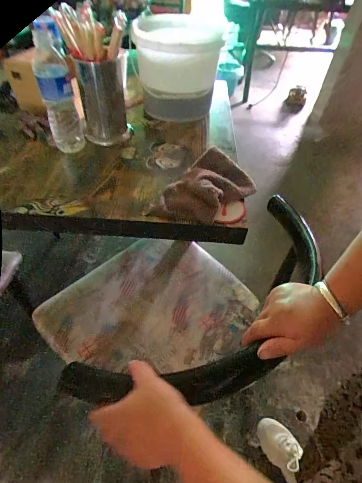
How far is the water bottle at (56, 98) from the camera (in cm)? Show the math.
Edge pixels: (38, 29), (75, 153)
Real span ≈ 27.2 cm
Apparent span = sqrt((75 - 38)^2 + (153 - 29)^2) = 129 px
Focal length ≈ 290 px
Depth = focal length * real span / apparent span = 290 * 27.2 / 129 = 61.1 cm
